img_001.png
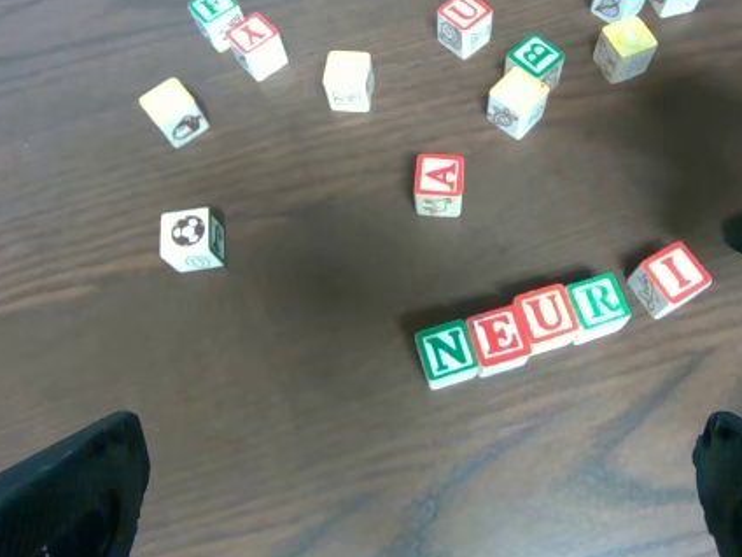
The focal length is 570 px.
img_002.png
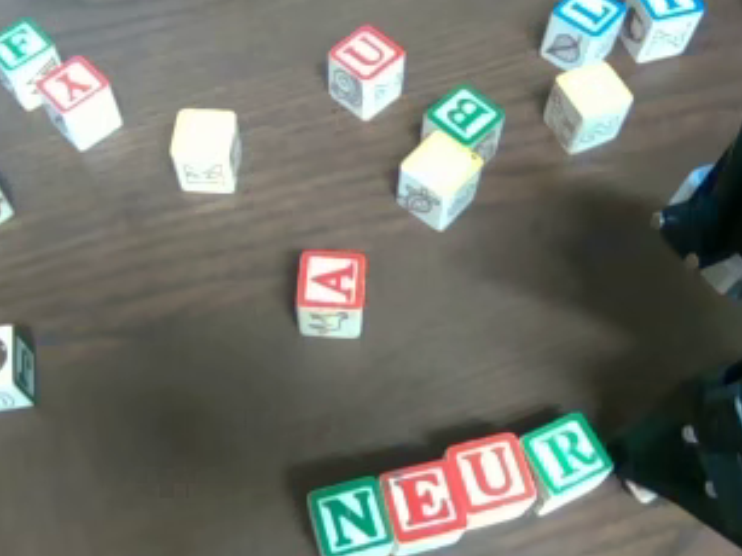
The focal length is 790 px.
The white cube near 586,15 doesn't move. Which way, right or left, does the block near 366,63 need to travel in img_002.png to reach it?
right
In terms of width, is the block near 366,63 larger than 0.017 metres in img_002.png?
yes
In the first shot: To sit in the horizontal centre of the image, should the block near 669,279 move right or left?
left
